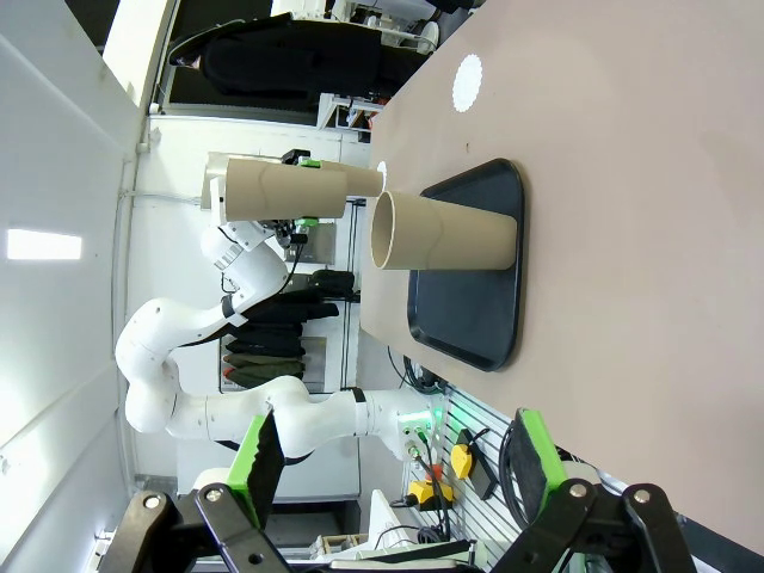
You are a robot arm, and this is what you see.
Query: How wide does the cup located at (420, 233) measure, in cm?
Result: I'd say 7.2 cm.
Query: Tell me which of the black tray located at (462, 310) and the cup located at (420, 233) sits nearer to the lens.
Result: The cup is the nearer one.
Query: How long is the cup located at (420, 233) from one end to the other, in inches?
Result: Roughly 6.7 in.
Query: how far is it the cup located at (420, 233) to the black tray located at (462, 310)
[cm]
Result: Roughly 21.4 cm in a straight line.
